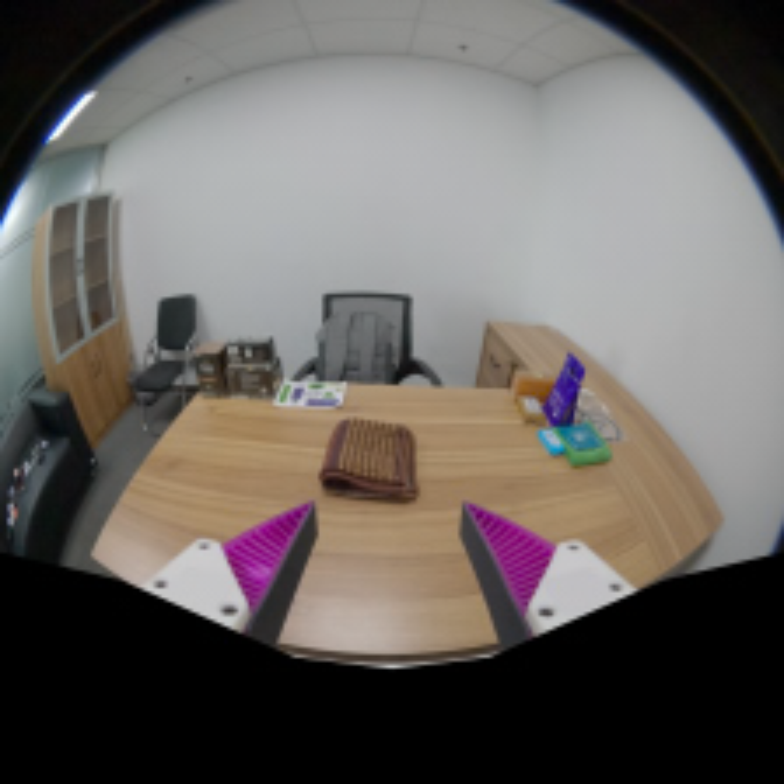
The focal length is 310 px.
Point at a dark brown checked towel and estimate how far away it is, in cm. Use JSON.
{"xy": [365, 460], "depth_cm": 57.3}
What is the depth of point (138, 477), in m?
0.485
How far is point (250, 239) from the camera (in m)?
1.596
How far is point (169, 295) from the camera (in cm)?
169.0
